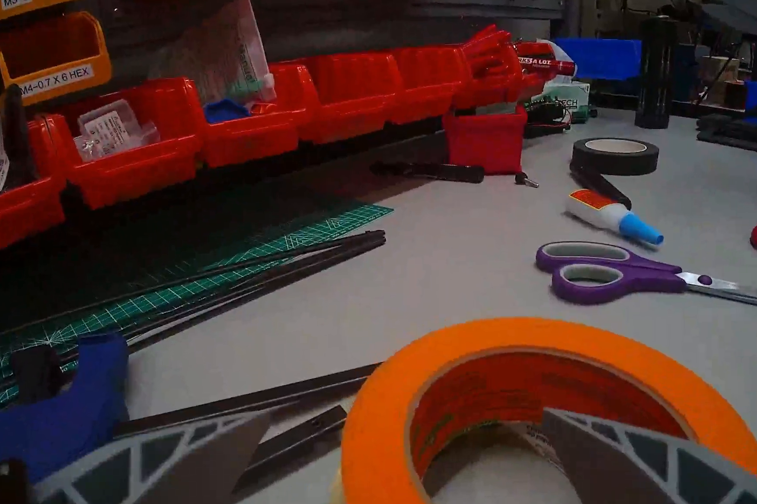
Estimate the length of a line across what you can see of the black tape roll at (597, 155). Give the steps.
True size ≈ 10.6 cm
Edge pixels: (573, 153), (657, 159)
Size in pixels = sqrt((657 - 573)^2 + (159 - 153)^2) = 84 px
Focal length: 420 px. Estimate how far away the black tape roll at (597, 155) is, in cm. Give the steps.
Distance from the camera = focal length * true size / size in pixels = 420 * 10.6 / 84 = 53.0 cm
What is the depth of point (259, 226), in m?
0.45
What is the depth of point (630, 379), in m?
0.13
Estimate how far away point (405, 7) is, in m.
0.59
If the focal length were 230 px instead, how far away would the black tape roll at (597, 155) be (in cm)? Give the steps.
Distance from the camera = focal length * true size / size in pixels = 230 * 10.6 / 84 = 29.0 cm
